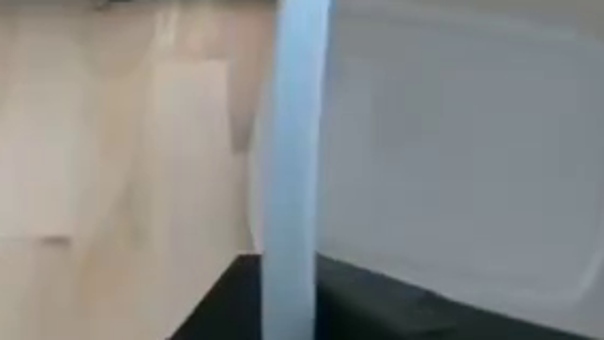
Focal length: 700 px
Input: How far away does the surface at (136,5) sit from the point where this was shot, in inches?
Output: 17.1 inches
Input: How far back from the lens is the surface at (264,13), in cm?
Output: 44.4 centimetres
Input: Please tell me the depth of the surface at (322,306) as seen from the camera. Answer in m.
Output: 0.081 metres
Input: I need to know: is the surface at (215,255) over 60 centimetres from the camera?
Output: No
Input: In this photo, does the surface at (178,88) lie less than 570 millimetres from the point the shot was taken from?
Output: Yes
